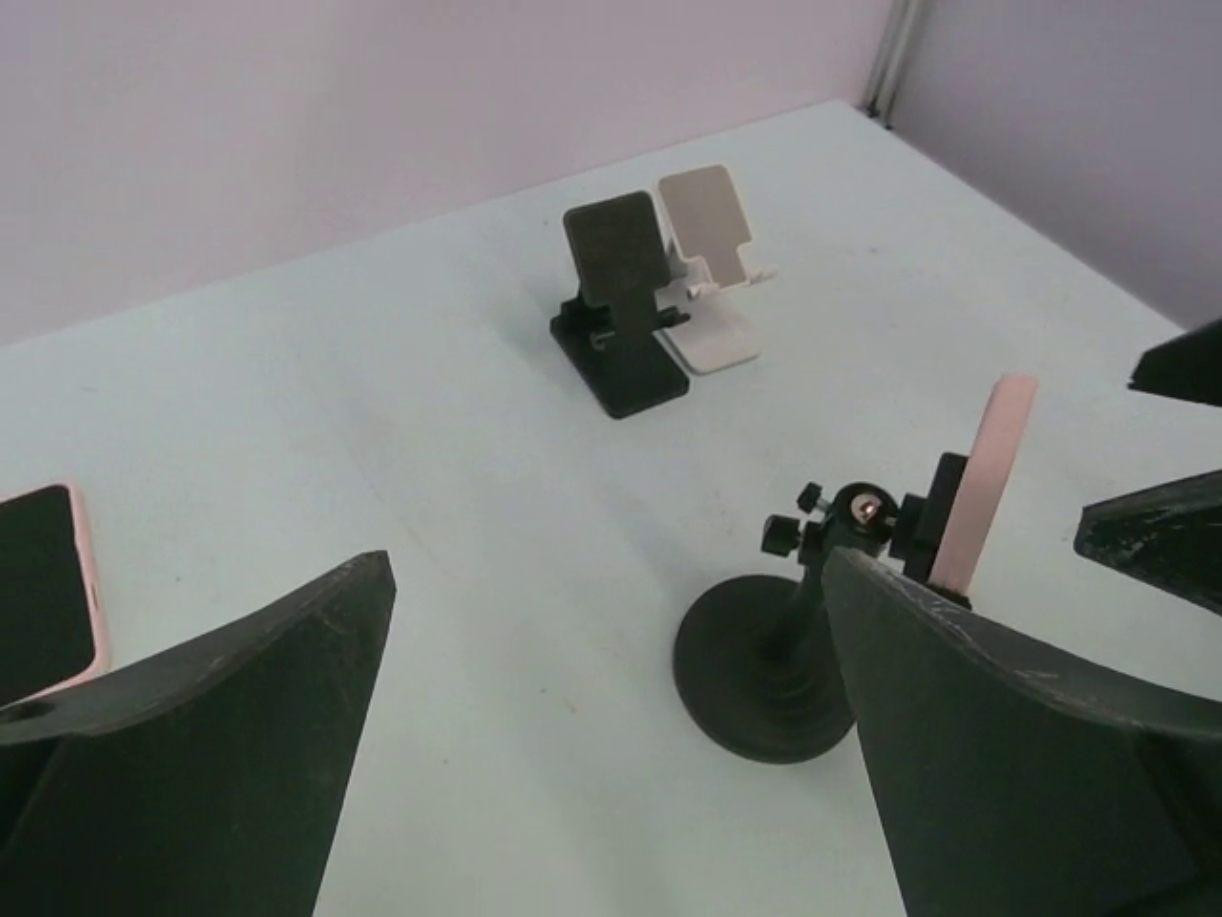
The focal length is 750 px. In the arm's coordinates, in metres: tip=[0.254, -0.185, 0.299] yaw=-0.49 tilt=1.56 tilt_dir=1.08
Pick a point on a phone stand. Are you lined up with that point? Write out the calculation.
Phone stand: at (764, 677)
Going straight down, the gripper lands at: (589, 858)
Offset right in the picture ≈ 0.099 m
Offset up in the picture ≈ 0.093 m
Picture right, in the arm's axes = (cos(yaw), sin(yaw)) = (cos(-0.49), sin(-0.49)) = (0.882, -0.471)
Picture up, in the arm's axes = (-sin(yaw), cos(yaw)) = (0.471, 0.882)
Move = offset right * picture right + offset up * picture up = 0.099 * (0.882, -0.471) + 0.093 * (0.471, 0.882) = (0.131, 0.035) m
Goal = tip + move = (0.254, -0.185) + (0.131, 0.035) = (0.385, -0.150) m
Distance to move = sqrt(0.131^2 + 0.035^2) = 0.136 m
Lined up (within 0.02 m)? 0.136 >= 0.02, so no
